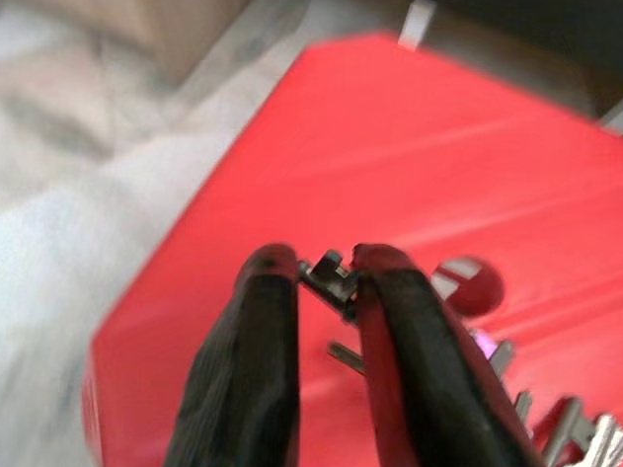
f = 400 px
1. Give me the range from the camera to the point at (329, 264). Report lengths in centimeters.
Roughly 10.1 centimeters from the viewpoint.
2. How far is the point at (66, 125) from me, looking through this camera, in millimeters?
Approximately 715 millimeters.
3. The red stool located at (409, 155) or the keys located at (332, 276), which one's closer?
That would be the keys.
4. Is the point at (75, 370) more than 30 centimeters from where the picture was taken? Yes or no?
yes
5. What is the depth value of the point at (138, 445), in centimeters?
It's about 14.8 centimeters away.
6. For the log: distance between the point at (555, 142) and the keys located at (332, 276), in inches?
7.1 inches or so.
